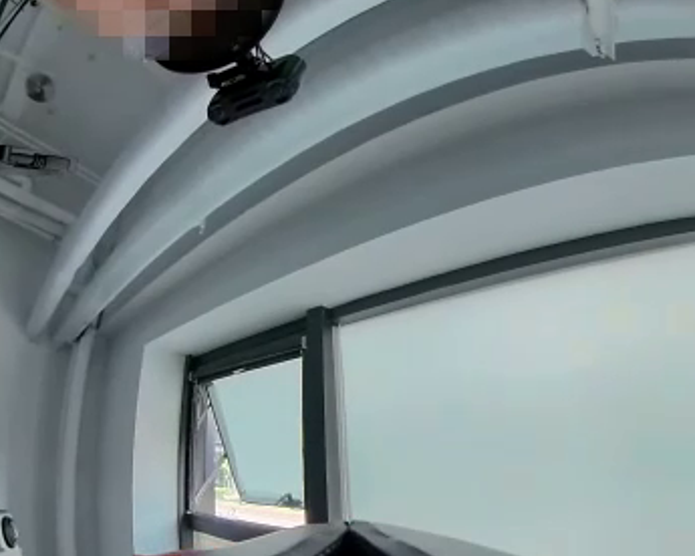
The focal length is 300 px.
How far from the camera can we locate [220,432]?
4.669ft

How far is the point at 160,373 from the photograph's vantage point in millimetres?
1358

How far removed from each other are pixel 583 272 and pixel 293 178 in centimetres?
92.8

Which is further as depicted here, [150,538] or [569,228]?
[150,538]

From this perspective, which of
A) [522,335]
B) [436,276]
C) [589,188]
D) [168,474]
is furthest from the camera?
[168,474]

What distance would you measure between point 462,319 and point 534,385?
306mm

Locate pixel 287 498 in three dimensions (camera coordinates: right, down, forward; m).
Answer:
(-0.292, 1.009, 1.153)

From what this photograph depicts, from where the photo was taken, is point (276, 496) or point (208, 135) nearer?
point (208, 135)

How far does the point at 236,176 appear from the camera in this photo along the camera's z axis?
0.86 m

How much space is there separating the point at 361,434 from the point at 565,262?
33.94 inches

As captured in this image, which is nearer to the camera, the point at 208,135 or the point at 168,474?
the point at 208,135

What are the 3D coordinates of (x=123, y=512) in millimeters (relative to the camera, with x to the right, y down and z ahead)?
(-1105, 1041, 968)

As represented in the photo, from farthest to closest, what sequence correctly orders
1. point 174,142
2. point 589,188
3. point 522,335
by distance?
point 522,335
point 174,142
point 589,188

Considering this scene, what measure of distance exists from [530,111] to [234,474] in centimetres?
195.4

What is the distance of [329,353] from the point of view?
1.08 m

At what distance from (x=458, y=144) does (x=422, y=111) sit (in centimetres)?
13.3

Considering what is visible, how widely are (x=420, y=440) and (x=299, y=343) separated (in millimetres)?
590

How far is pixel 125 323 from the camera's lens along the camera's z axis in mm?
1624

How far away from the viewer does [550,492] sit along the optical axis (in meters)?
0.59

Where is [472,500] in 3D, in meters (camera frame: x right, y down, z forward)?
(0.367, 0.611, 0.673)

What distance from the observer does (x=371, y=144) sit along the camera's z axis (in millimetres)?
869

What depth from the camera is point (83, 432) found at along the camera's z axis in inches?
53.51

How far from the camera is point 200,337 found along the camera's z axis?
1327 millimetres
